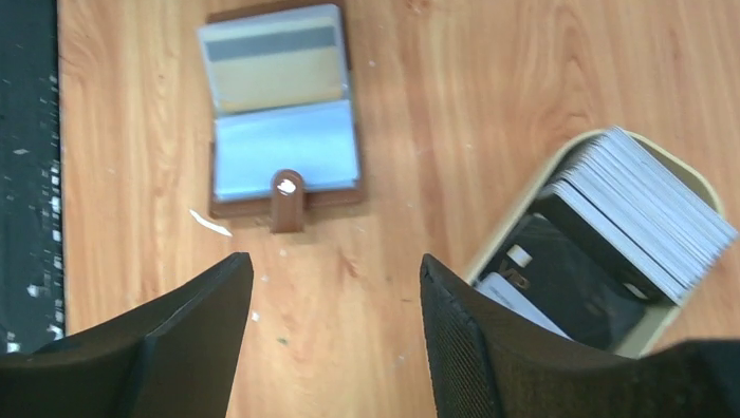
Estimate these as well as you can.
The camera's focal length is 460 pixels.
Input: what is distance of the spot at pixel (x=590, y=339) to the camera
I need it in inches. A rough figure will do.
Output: 11
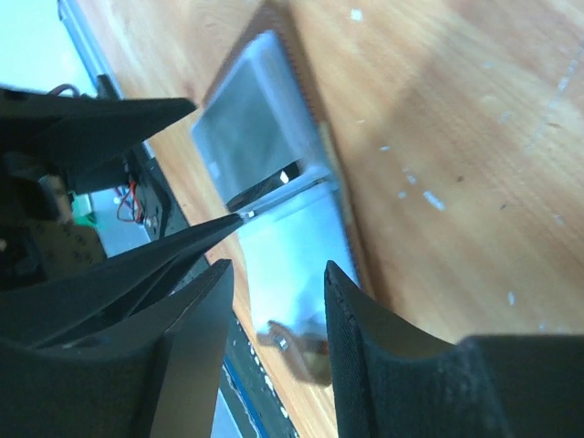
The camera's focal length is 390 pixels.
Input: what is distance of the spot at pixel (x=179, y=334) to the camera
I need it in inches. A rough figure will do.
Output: 3
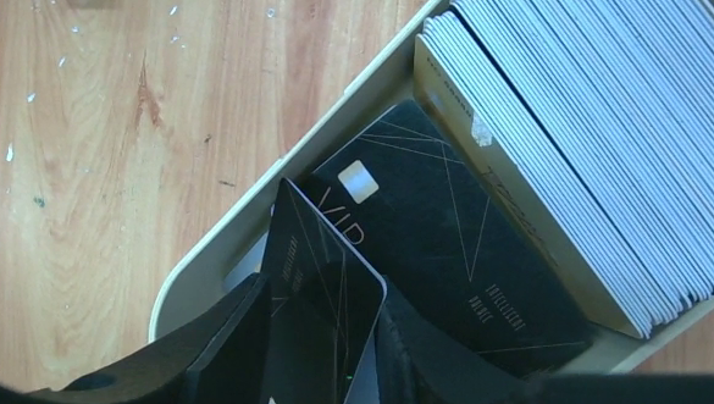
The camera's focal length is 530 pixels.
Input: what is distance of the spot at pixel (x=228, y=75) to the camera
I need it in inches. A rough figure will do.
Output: 8
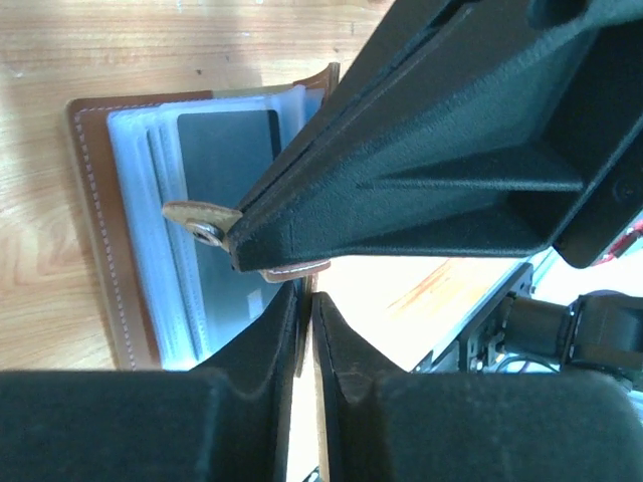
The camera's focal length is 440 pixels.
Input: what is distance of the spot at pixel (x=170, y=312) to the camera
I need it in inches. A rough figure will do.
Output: 7
